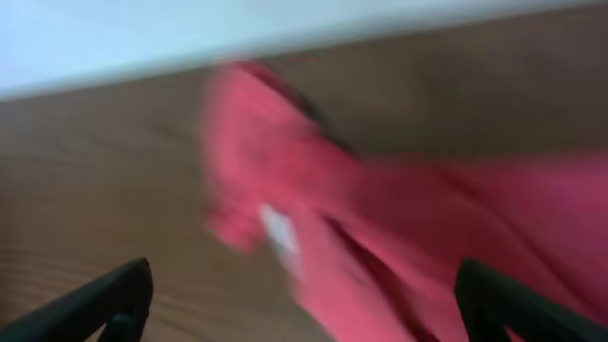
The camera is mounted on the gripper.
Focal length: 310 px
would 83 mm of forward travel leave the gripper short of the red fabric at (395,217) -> Yep
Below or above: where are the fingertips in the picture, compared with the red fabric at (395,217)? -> The fingertips appear below the red fabric at (395,217) in the picture.
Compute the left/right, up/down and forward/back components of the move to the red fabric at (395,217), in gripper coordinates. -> Move the gripper 80 mm to the right, 75 mm down and 152 mm forward.
